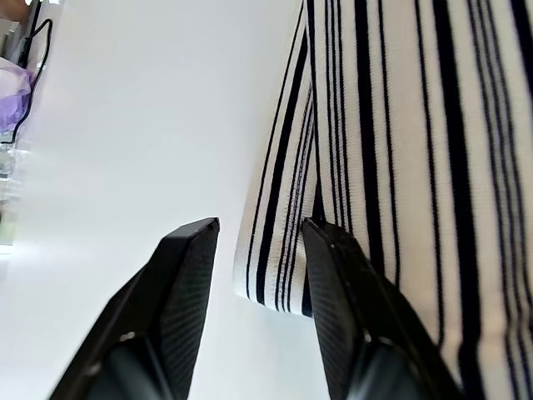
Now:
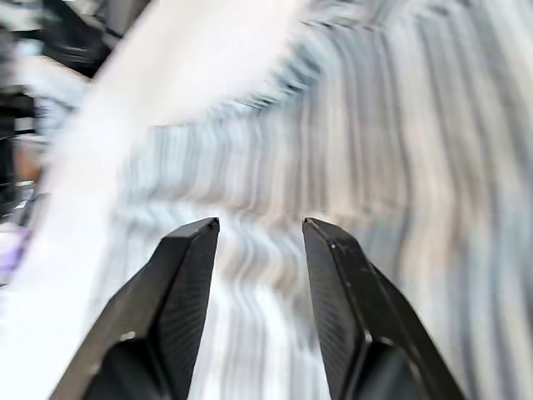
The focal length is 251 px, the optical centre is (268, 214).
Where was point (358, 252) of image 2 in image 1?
on the gripper
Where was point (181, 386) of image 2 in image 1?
on the gripper
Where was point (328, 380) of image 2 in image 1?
on the gripper
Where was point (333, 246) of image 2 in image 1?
on the gripper
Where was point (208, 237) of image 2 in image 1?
on the gripper
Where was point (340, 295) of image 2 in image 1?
on the gripper
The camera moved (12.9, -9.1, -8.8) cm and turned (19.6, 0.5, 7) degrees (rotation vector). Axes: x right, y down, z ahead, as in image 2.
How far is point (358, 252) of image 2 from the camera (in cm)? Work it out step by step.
In image 1: it moves with the camera, so can't triangulate
Depth by eye ≈ 6.9 cm
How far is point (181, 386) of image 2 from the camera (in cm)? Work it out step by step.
In image 1: it moves with the camera, so can't triangulate
Depth by eye ≈ 6.5 cm
